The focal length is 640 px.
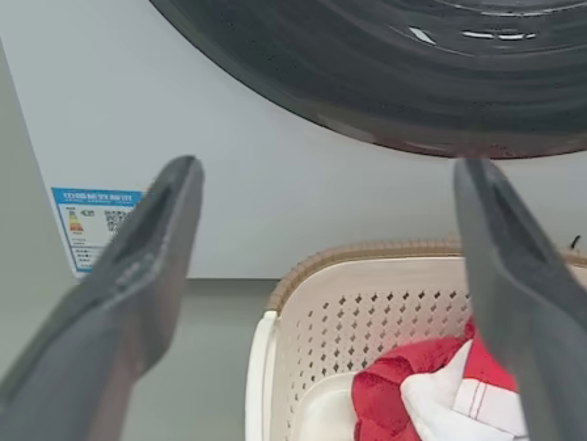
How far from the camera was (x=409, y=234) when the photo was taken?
545 mm

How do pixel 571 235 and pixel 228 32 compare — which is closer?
pixel 228 32

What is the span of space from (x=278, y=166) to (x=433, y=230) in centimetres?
15.1

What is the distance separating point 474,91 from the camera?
396mm

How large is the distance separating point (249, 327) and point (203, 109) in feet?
0.772

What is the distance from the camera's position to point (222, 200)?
0.503 metres

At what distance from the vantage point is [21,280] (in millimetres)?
611

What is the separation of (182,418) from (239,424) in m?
0.045

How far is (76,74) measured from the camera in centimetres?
41.2

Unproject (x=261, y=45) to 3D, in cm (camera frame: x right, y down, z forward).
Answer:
(-1.8, -10.1, 36.6)

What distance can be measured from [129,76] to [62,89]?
0.047 metres

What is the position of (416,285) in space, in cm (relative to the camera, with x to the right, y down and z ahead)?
(9.4, 4.9, 49.7)

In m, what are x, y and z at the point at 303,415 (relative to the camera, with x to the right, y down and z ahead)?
(0.009, 0.153, 0.527)

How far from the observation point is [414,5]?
0.371 m

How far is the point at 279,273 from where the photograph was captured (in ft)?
1.903

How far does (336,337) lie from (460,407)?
0.352 ft

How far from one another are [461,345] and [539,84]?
0.220 m

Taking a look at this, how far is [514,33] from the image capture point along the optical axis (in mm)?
382

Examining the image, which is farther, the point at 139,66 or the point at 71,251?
the point at 71,251

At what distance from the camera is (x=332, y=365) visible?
535 mm
